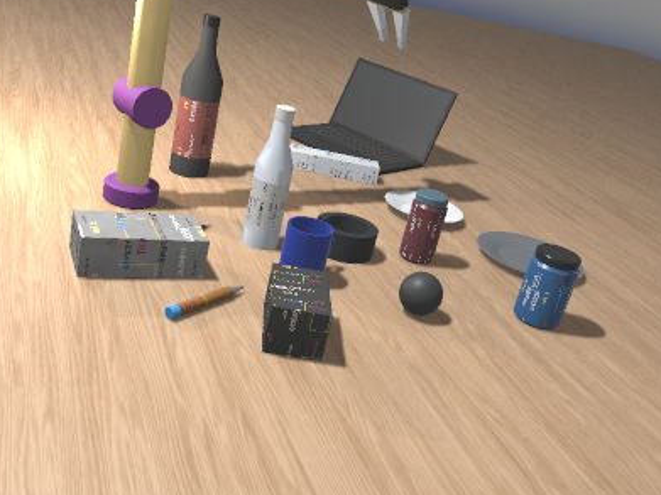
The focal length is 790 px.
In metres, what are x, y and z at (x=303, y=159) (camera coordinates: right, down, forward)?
(-0.058, -0.190, 1.706)

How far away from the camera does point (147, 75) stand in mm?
1253

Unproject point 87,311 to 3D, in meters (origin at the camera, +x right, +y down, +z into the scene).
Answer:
(-0.305, 0.080, 1.001)

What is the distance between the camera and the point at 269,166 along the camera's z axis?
1.233 m

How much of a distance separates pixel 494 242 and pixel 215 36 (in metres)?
0.654

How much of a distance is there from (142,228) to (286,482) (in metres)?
0.474

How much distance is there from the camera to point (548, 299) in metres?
1.212

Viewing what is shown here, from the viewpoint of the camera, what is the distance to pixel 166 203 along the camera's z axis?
54.34 inches

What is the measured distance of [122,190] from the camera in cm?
130.8

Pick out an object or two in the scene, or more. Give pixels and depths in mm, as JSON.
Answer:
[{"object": "laptop", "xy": [382, 119], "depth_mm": 2017}, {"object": "jar", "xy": [546, 286], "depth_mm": 1206}, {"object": "bottle", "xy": [271, 184], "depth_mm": 1243}]

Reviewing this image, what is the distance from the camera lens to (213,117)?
1493 millimetres

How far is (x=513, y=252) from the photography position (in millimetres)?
1521

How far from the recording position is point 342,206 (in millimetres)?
1559
